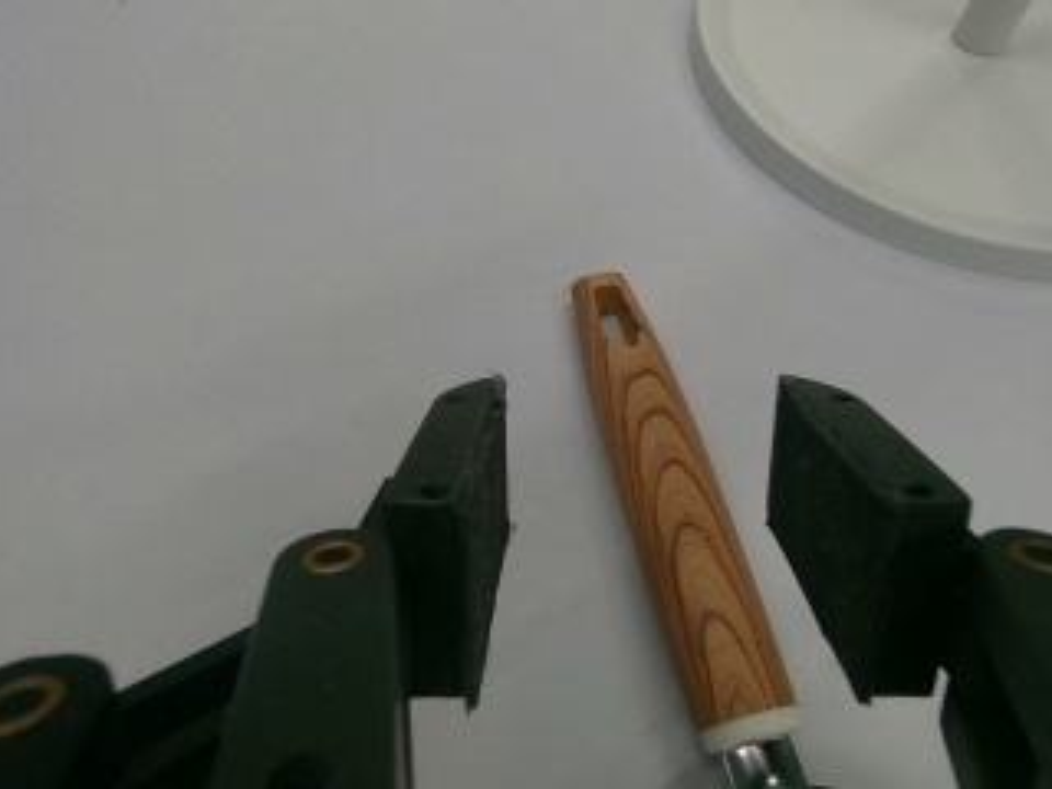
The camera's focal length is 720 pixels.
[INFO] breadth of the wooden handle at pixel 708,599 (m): 0.02
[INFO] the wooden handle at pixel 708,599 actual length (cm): 11
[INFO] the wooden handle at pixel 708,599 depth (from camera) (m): 0.14
